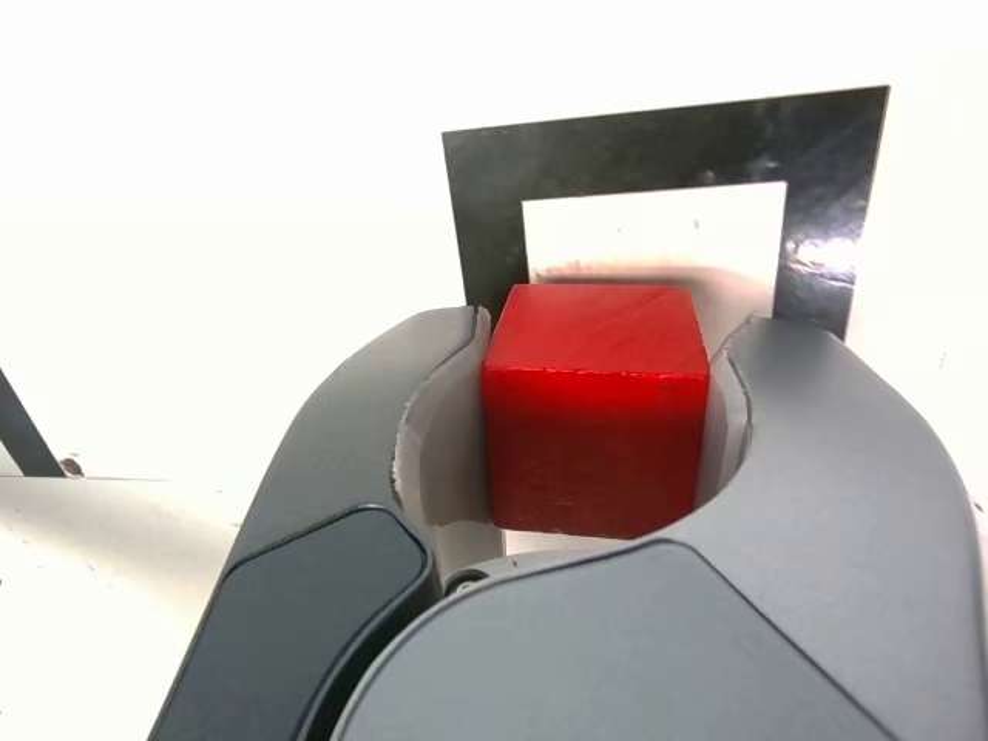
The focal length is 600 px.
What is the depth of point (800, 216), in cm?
14.1
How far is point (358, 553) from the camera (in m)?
0.070
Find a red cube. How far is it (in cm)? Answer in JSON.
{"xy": [595, 377], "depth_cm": 10.6}
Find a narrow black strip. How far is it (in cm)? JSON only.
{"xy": [22, 439], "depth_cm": 22.5}
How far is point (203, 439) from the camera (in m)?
0.209
